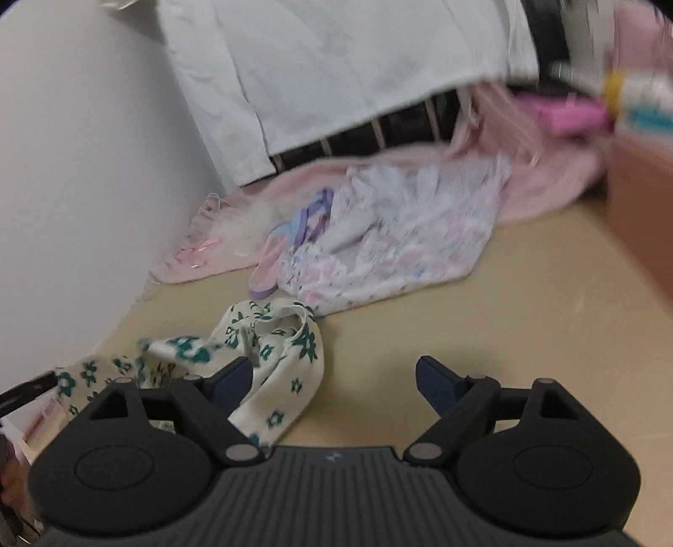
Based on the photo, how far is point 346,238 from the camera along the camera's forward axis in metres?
0.385

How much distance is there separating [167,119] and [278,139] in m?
0.368

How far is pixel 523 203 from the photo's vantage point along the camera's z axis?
0.367 meters

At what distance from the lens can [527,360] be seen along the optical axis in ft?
0.692

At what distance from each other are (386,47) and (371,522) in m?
0.650

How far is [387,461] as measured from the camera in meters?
0.053

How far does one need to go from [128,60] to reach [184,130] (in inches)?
11.42

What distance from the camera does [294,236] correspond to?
1.546ft

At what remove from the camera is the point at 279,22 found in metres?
0.472

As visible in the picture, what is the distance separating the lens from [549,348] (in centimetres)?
20.9

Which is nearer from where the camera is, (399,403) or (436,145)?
(399,403)

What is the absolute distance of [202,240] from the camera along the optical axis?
2.168 feet

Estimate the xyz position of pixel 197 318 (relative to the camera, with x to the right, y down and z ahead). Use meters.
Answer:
(-0.213, 0.046, 0.446)

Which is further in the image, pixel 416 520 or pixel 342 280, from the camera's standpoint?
pixel 342 280

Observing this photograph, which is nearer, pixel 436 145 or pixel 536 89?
pixel 536 89

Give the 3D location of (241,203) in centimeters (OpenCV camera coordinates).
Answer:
(-22.9, -20.3, 71.3)

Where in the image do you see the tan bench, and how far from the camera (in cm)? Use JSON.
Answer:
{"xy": [484, 328], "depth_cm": 25.4}

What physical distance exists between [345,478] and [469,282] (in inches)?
11.57
